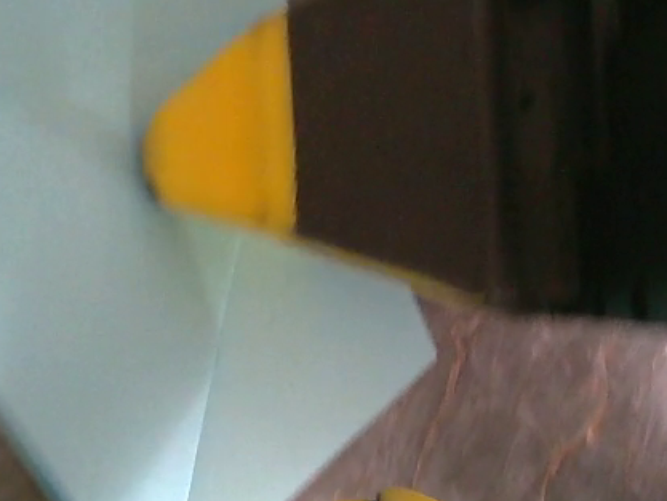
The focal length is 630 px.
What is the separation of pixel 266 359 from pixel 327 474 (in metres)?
0.033

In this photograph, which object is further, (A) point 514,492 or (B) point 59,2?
(A) point 514,492

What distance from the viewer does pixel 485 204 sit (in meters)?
0.093

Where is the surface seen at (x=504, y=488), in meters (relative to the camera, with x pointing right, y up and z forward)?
(0.053, -0.074, 0.187)

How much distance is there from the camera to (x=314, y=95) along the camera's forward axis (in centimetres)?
9.7

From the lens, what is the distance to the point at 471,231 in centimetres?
9.3

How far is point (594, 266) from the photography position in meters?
0.097

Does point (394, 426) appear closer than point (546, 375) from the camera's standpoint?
Yes

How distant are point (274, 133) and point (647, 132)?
54 millimetres

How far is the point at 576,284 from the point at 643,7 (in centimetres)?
4.5

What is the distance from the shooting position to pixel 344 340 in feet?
0.499

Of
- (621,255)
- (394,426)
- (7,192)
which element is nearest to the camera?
(621,255)

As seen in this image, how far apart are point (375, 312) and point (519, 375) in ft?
0.215

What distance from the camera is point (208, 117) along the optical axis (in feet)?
0.347

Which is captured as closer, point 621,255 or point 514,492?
point 621,255

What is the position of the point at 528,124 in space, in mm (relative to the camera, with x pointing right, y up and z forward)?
(31, 20, 99)

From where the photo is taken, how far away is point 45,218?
0.370ft

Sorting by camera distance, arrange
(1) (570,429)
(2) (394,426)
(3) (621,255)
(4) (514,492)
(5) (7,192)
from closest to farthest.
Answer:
(3) (621,255)
(5) (7,192)
(2) (394,426)
(4) (514,492)
(1) (570,429)

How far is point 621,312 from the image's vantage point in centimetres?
8.9

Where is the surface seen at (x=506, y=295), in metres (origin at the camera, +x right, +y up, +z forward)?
(0.027, -0.007, 0.095)

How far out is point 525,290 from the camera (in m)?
0.097

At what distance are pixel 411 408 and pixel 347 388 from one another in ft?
0.077

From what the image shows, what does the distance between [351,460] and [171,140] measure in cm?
8.6
